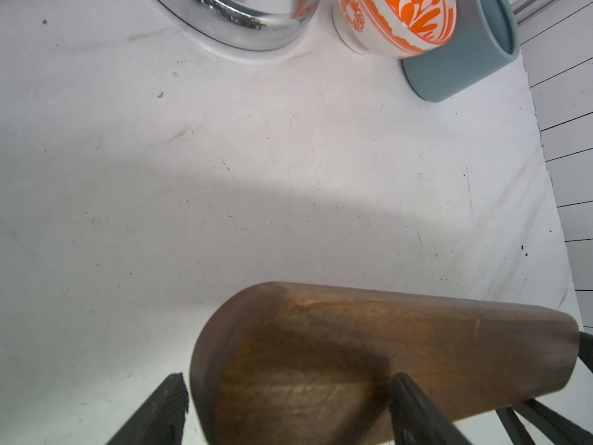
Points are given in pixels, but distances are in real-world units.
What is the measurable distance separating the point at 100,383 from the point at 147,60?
15.1 centimetres

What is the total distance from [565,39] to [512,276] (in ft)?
1.46

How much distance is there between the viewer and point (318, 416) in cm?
8.0

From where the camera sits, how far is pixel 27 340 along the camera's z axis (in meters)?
0.10

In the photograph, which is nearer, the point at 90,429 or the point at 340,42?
the point at 90,429

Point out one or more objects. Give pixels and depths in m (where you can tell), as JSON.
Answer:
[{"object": "rack", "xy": [244, 20], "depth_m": 0.168}, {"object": "blue-grey cup", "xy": [474, 43], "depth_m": 0.238}, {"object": "stand", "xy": [343, 356], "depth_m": 0.084}, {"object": "orange bowl", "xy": [399, 16]}]

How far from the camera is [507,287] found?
342mm

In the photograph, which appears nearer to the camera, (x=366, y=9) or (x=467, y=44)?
(x=366, y=9)

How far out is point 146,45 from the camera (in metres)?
0.15

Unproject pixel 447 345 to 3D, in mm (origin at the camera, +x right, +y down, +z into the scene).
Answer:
(59, 46, 113)

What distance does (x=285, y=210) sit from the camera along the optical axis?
18.4 centimetres

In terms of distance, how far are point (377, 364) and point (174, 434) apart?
6.7 cm

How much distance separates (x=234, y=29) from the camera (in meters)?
0.17

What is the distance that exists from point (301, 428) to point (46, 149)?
0.479 ft

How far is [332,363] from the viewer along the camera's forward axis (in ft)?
0.27

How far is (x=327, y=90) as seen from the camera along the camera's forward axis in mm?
223

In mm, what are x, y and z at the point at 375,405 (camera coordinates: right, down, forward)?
(25, 56, 92)

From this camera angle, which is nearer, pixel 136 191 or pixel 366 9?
pixel 136 191
